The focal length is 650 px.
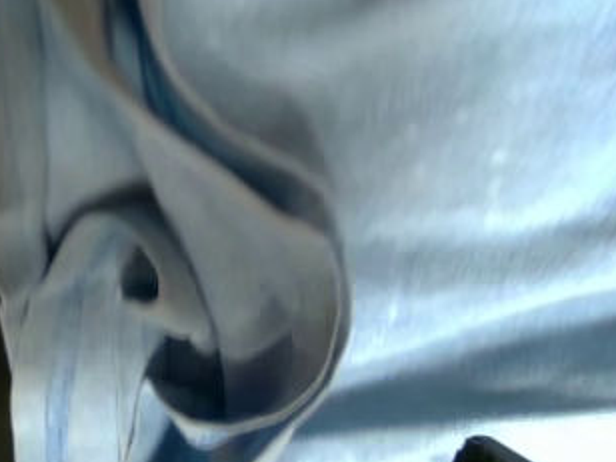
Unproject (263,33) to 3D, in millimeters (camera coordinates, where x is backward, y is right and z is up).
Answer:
(-112, -8, 34)

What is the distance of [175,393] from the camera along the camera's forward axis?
0.508 feet

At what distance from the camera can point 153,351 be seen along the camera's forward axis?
5.87 inches

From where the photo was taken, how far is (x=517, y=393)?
17.2cm

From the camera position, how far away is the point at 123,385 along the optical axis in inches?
6.08

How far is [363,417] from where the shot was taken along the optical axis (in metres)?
0.174

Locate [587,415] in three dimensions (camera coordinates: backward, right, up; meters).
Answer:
(-0.176, 0.069, -0.046)

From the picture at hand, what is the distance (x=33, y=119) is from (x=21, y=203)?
18mm

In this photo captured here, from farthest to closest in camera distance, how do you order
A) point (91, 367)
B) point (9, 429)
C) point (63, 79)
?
1. point (9, 429)
2. point (91, 367)
3. point (63, 79)

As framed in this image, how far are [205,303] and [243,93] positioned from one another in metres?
0.047

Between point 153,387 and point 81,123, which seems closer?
point 81,123

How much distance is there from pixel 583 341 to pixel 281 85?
0.103 metres

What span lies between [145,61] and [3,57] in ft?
0.078

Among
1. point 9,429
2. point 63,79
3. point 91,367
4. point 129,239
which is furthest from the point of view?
point 9,429

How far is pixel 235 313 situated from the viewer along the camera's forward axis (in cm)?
14.0

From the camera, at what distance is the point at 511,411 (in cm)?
17.4

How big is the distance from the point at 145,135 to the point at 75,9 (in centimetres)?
2.5

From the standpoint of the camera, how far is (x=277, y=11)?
0.109 m

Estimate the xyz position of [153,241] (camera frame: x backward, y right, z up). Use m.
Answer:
(-0.128, -0.031, -0.002)

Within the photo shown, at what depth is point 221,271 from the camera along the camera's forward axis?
0.440 feet

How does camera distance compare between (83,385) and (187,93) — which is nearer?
(187,93)

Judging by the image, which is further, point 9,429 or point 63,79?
point 9,429
